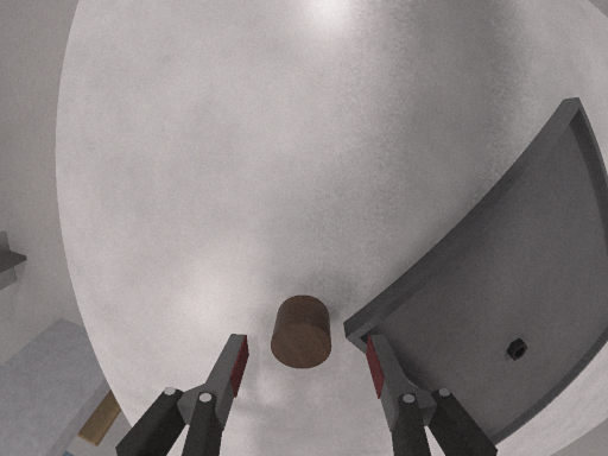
The camera's distance to the tray at (508, 285) comes out to 0.148 m.
Measured from the camera, the cylinder at (302, 333) is 0.129 m away.
In camera coordinates, the nut at (514, 347) has a depth of 0.154 m.
The distance from the camera to the spot at pixel (48, 100) is 0.955 m.
Straight-line distance, the cylinder at (302, 333) to the spot at pixel (284, 273): 0.037 m.
The distance from the camera to the spot at pixel (284, 273) is 0.153 m.
The spot at pixel (160, 16) is at a depth of 0.115 m.
The nut at (514, 347) lies at a distance from the tray at (508, 285) of about 0.060 m.
